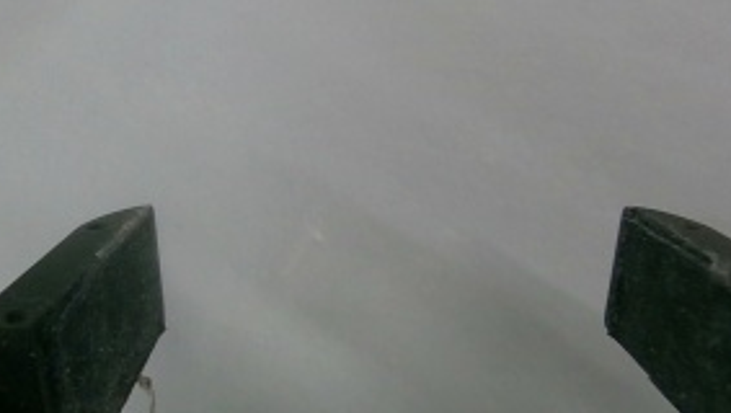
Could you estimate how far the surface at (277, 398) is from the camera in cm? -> 12.3 cm
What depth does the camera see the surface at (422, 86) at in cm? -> 14.1 cm
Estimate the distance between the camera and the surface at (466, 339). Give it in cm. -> 12.4 cm
